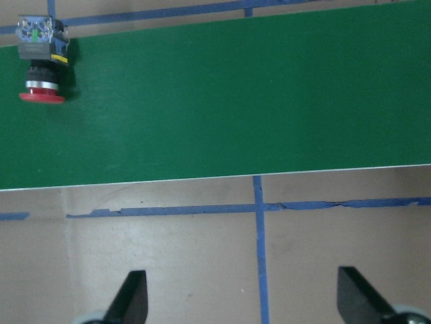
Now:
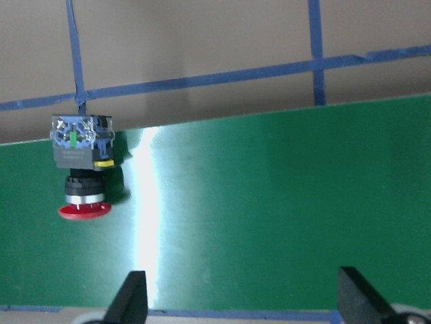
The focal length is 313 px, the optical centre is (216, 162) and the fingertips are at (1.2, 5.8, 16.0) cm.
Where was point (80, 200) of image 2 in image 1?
[37, 84]
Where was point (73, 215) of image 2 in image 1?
[30, 97]
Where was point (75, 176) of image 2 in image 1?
[35, 65]
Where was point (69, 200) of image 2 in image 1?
[28, 84]
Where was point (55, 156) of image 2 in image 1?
[19, 49]
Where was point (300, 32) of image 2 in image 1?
out of view
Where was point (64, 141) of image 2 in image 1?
[27, 37]
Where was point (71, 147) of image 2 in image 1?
[32, 42]
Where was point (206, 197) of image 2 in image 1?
[141, 92]
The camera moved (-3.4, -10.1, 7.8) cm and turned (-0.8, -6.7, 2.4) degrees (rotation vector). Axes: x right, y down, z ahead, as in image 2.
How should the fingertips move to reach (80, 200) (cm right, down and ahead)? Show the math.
In image 1: (37, 84)
Lens distortion: small
With the camera's turn undone = (37, 84) rotated by (0.8, 6.7, -2.4) degrees = (79, 90)
Disparity in y = 90 − 200 = -110 px
Pixels from centre = 90 − 162 = -72 px
Depth = (focal length × move down − pixels from centre × move ahead) / disparity = (313 × (-10.1) − (-72) × 7.8) / (-110) = (-3161.3 − (-561.6)) / (-110) = -2599.7 / (-110) = 23.6 cm
Right of the camera = (x − centre x) × depth / focal length = (80 − 216) × 23.6 / 313 = -10.3 cm
Down from the camera = (y − centre y) × depth / focal length = (200 − 162) × 23.6 / 313 = 2.9 cm
Offset = (right, down, depth) − fingertips = (-10.3, 2.9, 23.6) − (1.2, 5.8, 16.0) = (-11.5, -2.9, 7.6) cm
If I closed now, would that point be between the fingertips? no
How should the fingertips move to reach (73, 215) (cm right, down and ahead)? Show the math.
In image 1: (30, 97)
Lens distortion: small
With the camera's turn undone = (30, 97) rotated by (0.8, 6.7, -2.4) degrees = (74, 103)
Disparity in y = 103 − 215 = -112 px
Pixels from centre = 103 − 162 = -59 px
Depth = (focal length × move down − pixels from centre × move ahead) / disparity = (313 × (-10.1) − (-59) × 7.8) / (-112) = (-3161.3 − (-460.2)) / (-112) = -2701.1 / (-112) = 24.1 cm
Right of the camera = (x − centre x) × depth / focal length = (73 − 216) × 24.1 / 313 = -11.0 cm
Down from the camera = (y − centre y) × depth / focal length = (215 − 162) × 24.1 / 313 = 4.1 cm
Offset = (right, down, depth) − fingertips = (-11.0, 4.1, 24.1) − (1.2, 5.8, 16.0) = (-12.2, -1.7, 8.1) cm
If I closed now, would that point be between the fingertips? no
